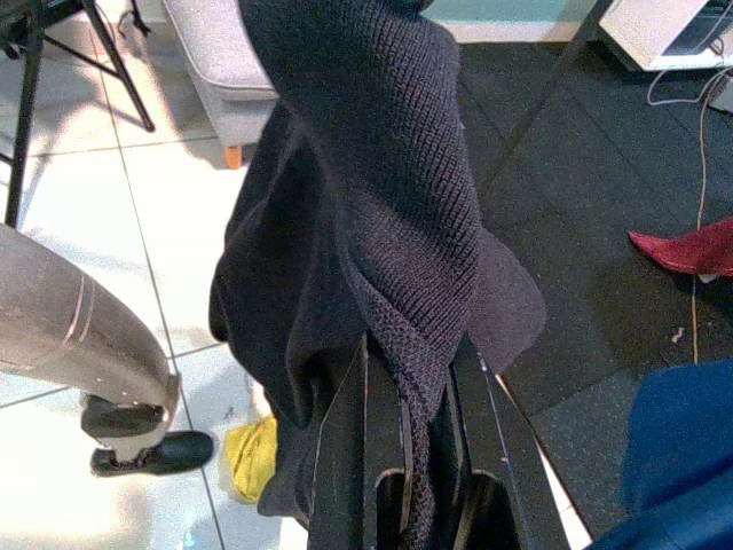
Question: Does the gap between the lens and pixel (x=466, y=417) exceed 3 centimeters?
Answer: Yes

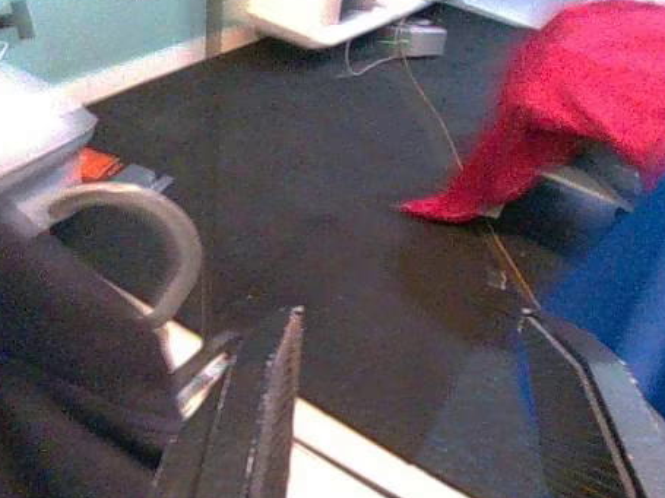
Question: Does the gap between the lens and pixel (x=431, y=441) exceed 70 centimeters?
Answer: Yes

